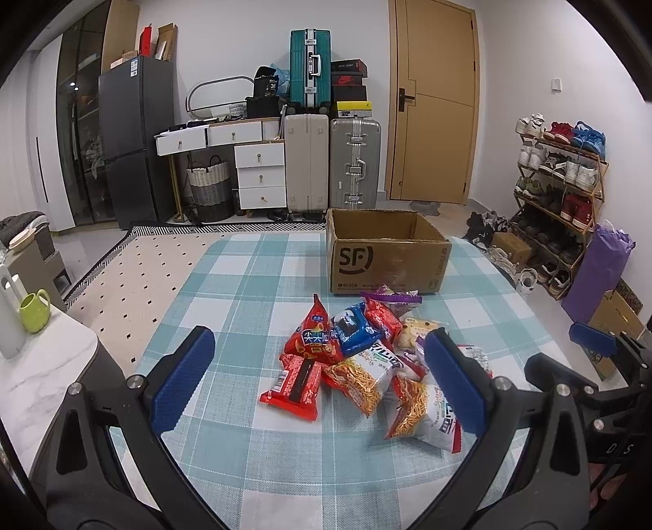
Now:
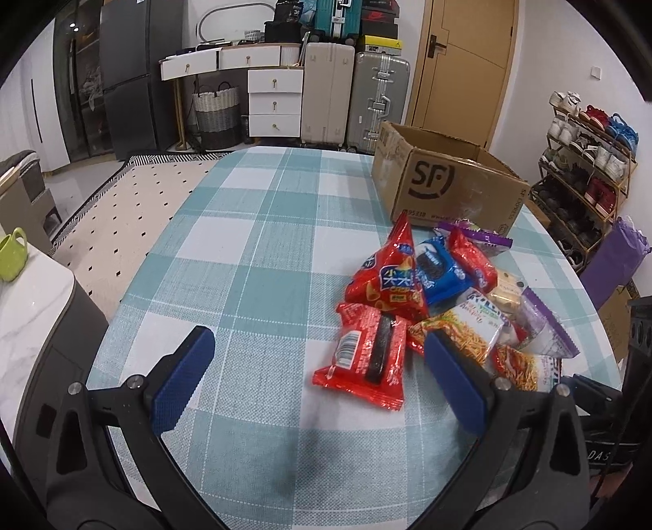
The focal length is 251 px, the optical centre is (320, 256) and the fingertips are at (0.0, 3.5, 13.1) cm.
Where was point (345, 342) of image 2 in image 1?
[279, 377]
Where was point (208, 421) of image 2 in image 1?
[198, 424]
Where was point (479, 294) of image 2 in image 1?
[379, 344]
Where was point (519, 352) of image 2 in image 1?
[415, 382]
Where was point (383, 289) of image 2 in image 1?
[305, 344]
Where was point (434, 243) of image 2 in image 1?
[353, 309]
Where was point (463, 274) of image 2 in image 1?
[373, 329]
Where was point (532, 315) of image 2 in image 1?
[422, 355]
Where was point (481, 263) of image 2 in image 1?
[386, 320]
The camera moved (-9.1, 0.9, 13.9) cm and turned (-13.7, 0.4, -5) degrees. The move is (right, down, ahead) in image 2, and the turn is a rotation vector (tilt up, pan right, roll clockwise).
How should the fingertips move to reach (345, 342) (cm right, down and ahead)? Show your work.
Match in image 1: (279, 377)
Lens distortion: too large to triangulate
Estimated depth ≈ 20.2 cm
Right of the camera ≈ 2.1 cm
Down from the camera ≈ 7.2 cm
Offset = (right, down, depth) - fingertips = (2.1, 7.2, 20.2) - (0.0, 3.5, 13.1) = (2.1, 3.7, 7.1) cm
Between the fingers? no
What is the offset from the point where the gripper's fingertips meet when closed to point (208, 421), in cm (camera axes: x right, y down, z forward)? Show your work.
Match in image 1: (198, 424)
Lens distortion: too large to triangulate
Estimated depth ≈ 15.9 cm
Right of the camera ≈ -9.3 cm
Down from the camera ≈ 13.7 cm
Offset = (right, down, depth) - fingertips = (-9.3, 13.7, 15.9) - (0.0, 3.5, 13.1) = (-9.3, 10.2, 2.8) cm
Between the fingers? no
